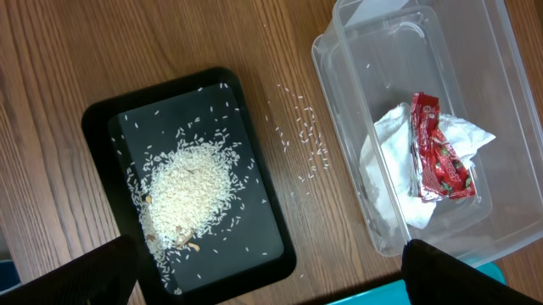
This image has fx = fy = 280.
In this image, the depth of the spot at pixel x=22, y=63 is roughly 33.7 centimetres.
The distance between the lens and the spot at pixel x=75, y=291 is 6.5 centimetres.
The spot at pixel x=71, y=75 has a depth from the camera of 34.3 centimetres.
